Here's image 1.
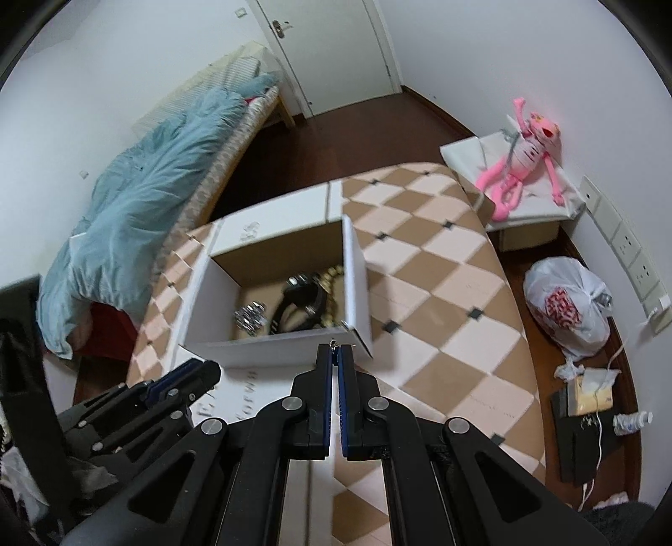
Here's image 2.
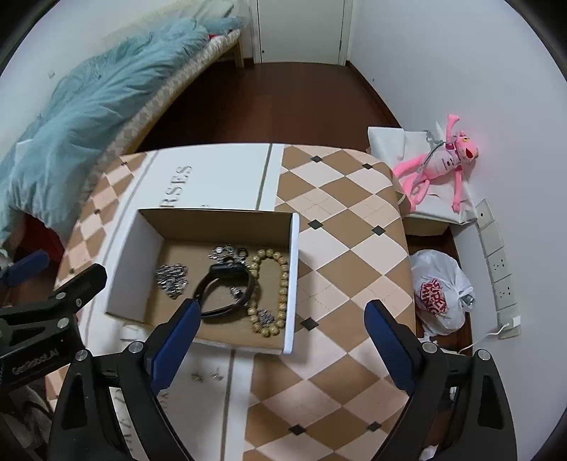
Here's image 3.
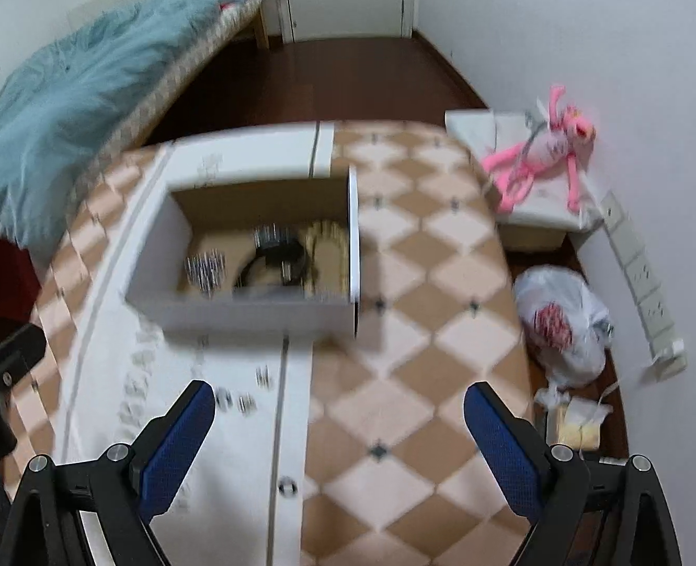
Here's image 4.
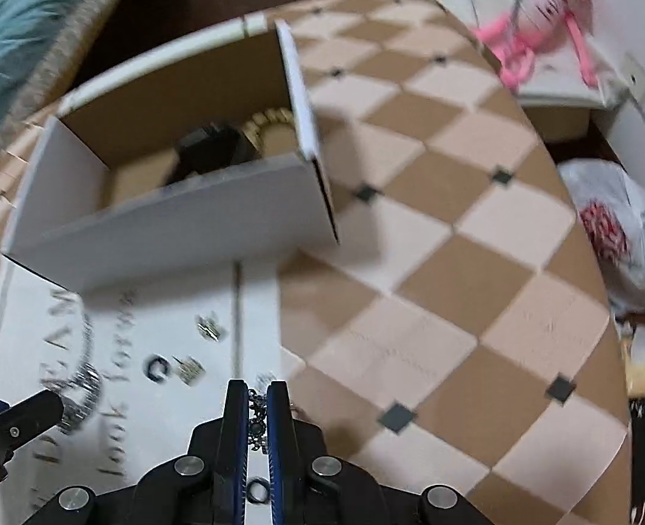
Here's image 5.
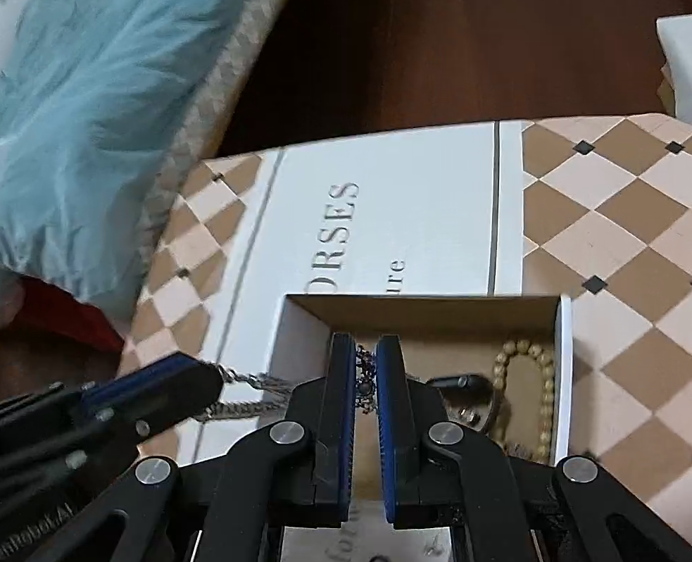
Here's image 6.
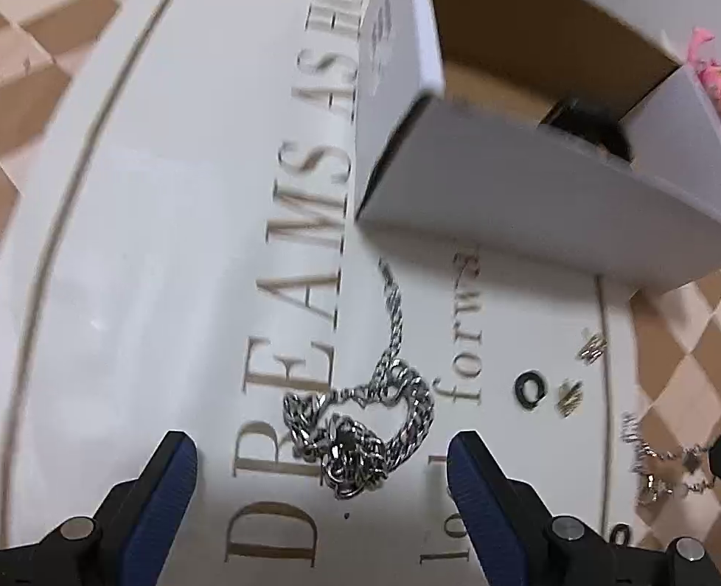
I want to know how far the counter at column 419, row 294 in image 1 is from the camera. ~25.2 centimetres
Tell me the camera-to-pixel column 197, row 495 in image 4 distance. ~6.3 centimetres
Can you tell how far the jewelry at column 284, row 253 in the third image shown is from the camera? ~27.8 centimetres
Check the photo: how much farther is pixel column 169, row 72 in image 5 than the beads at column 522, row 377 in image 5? ~26.0 centimetres
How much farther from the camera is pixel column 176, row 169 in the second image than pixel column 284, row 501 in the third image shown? 13.3 centimetres
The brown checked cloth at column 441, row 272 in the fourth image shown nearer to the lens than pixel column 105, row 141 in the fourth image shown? yes
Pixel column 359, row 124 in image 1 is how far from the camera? ~159.1 centimetres
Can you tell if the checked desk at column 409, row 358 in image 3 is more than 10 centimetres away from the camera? yes
